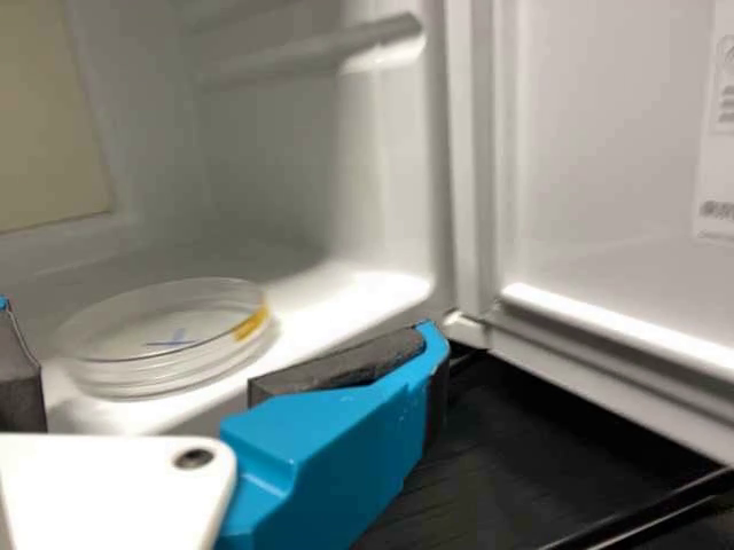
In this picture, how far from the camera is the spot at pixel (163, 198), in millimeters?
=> 455
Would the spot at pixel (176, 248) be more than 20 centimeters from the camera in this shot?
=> yes
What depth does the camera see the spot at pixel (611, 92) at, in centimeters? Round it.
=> 19
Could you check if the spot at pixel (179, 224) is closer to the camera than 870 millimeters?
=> yes
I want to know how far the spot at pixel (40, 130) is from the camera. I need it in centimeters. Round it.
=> 39
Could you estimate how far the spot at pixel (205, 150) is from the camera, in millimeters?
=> 461
